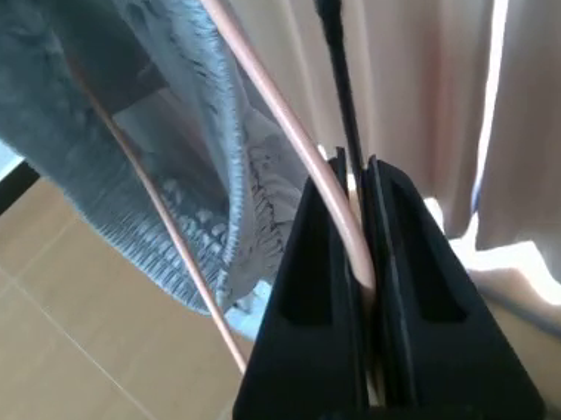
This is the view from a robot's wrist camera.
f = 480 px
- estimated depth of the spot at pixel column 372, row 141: 104.2 centimeters
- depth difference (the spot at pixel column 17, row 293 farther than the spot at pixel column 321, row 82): 50.9 centimeters
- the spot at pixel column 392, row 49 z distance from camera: 75.6 centimeters
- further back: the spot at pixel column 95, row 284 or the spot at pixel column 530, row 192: the spot at pixel column 95, row 284
